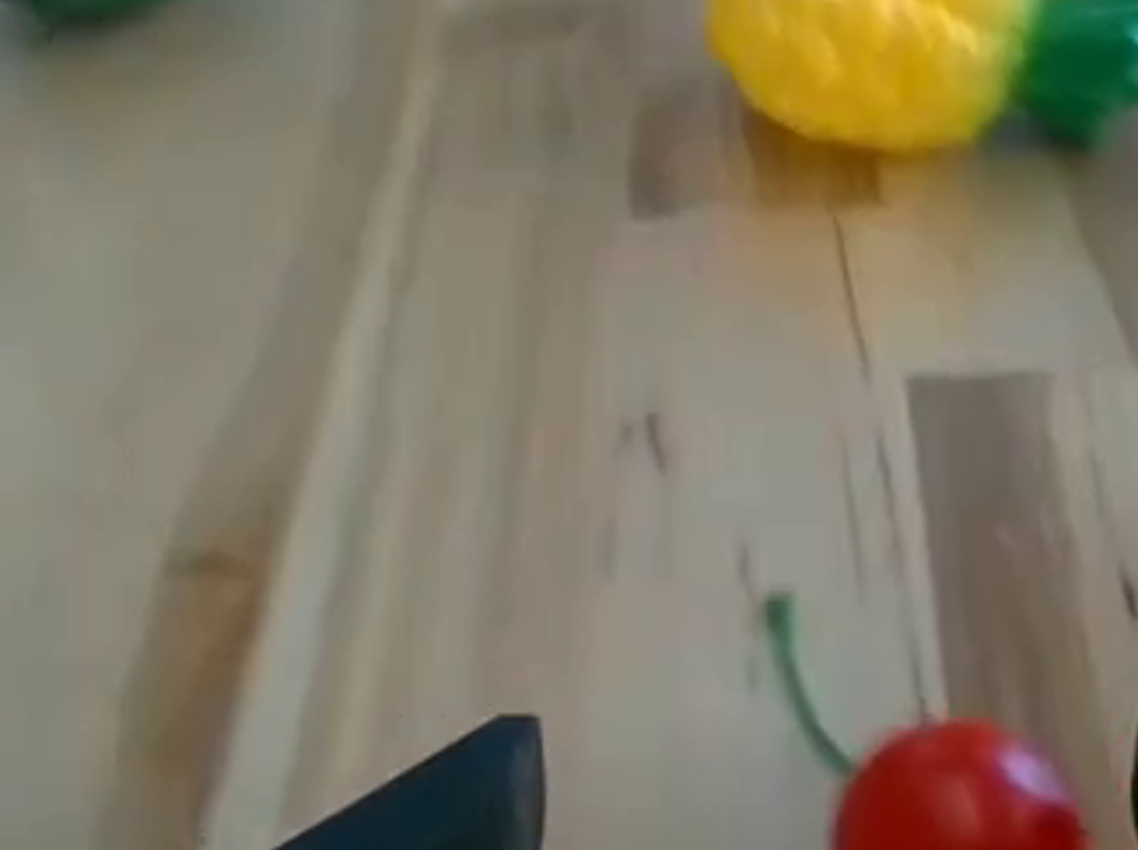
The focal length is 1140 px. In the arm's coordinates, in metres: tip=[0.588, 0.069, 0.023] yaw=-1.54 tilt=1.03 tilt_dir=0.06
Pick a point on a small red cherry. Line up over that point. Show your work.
Small red cherry: at (954, 848)
Going straight down, the gripper lands at: (846, 812)
Gap right in the image ≈ 0.011 m
Gap up in the image ≈ -0.006 m
Image right, in the arm's axes = (cos(yaw), sin(yaw)) = (cos(-1.54), sin(-1.54)) = (0.031, -1.000)
Image up, in the arm's axes = (-sin(yaw), cos(yaw)) = (1.000, 0.031)
Move = gap right × image right + gap up × image up = 0.011 × (0.031, -1.000) + (-0.006) × (1.000, 0.031) = (-0.006, -0.011) m
Target = tip + move = (0.588, 0.069) + (-0.006, -0.011) = (0.582, 0.058) m
Length of the move = √((-0.006)² + (-0.011)²) = 0.013 m
Lined up already (within 0.02 m)? 0.013 < 0.02, so yes
